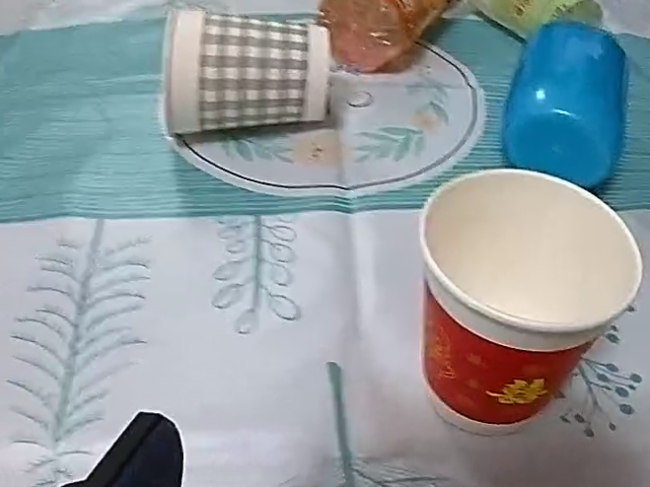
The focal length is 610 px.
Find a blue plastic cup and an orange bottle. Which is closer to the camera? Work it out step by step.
Blue plastic cup: at (565, 106), depth ≈ 29.0 cm
Orange bottle: at (379, 9), depth ≈ 35.1 cm
Compare the depths: 29.0 < 35.1
Answer: blue plastic cup
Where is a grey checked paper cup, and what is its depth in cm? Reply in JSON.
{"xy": [231, 71], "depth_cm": 28.3}
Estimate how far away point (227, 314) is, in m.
0.244
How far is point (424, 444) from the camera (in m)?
0.215
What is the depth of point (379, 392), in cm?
22.8
